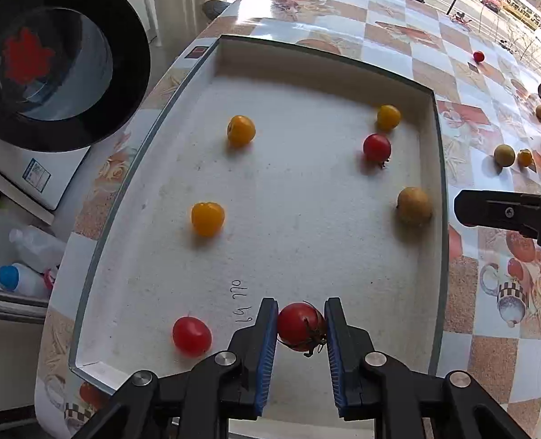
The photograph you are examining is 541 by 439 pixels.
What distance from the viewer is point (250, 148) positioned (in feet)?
0.675

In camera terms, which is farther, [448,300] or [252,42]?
[252,42]

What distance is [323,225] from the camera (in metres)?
0.184

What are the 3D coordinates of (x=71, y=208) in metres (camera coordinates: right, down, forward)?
(-0.683, -0.048, 0.767)

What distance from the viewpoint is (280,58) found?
0.751 feet

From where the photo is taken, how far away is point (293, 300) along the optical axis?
0.165 m

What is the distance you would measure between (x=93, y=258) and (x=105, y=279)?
0.019 metres

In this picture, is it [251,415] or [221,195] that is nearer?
[251,415]

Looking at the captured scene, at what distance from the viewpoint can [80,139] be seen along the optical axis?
1.901 feet

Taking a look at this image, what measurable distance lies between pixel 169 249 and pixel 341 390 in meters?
0.143

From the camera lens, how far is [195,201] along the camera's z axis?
0.618 feet

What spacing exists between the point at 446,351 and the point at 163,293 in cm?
20.3

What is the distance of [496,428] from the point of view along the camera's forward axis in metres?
0.035

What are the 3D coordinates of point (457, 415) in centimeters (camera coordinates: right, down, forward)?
(4.5, 4.8, 4.3)

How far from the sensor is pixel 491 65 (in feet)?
1.021

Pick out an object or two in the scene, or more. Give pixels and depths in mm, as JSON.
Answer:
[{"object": "white tray", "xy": [440, 180], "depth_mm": 173}, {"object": "red tomato", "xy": [301, 325], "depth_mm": 105}, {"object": "brown fruit", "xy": [413, 205], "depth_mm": 171}]

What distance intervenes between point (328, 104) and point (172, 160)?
141mm

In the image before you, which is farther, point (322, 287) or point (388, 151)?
point (388, 151)
